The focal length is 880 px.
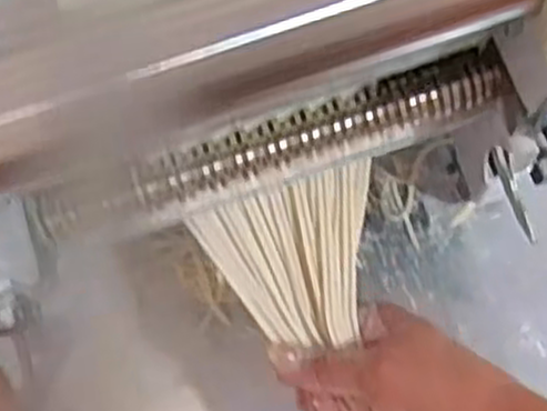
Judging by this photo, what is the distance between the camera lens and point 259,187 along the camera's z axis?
500 millimetres

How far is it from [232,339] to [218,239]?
16.7 centimetres

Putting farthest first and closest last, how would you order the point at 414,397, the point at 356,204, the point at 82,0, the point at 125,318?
1. the point at 125,318
2. the point at 356,204
3. the point at 414,397
4. the point at 82,0

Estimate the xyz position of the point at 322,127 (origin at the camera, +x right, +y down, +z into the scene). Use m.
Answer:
(0.026, -0.041, 0.458)

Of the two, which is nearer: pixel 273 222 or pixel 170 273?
pixel 273 222

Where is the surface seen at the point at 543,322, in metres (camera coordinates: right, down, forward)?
(0.192, 0.083, 0.618)

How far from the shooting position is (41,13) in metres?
0.366

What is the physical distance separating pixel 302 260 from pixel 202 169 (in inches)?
3.44

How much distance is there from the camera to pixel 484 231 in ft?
2.091

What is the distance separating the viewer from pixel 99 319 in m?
0.629

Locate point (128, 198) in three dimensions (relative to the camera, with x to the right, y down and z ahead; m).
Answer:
(-0.075, -0.004, 0.461)

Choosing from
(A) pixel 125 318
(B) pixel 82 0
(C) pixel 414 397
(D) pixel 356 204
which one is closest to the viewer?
(B) pixel 82 0

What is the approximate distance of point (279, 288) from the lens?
20.06 inches

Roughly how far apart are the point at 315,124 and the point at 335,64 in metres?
0.082

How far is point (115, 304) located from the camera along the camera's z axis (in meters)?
0.624

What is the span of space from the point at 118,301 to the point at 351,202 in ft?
0.678

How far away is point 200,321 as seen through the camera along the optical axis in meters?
0.638

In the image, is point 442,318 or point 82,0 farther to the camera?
point 442,318

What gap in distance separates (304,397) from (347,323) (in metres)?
0.050

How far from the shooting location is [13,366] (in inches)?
25.31

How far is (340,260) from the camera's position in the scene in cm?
50.4

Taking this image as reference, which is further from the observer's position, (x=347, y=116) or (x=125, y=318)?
(x=125, y=318)

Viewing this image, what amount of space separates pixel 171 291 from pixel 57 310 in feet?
0.270
